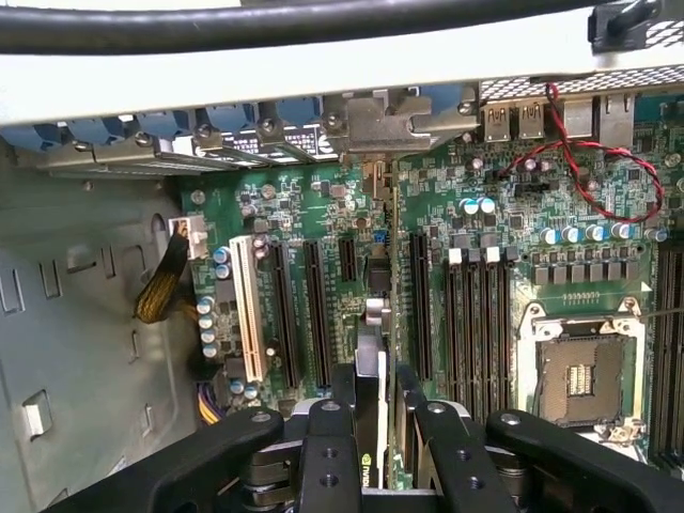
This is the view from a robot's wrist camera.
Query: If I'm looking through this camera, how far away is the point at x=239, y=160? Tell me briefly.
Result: Its depth is about 0.196 metres.
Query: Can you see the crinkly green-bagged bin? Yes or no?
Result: no
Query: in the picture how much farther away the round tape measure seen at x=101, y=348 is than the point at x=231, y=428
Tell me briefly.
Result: No round tape measure in view, so I can't say.
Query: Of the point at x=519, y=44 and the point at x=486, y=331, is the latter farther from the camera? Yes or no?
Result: yes
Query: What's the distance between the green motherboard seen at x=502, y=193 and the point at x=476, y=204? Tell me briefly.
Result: Close to 0.021 metres.
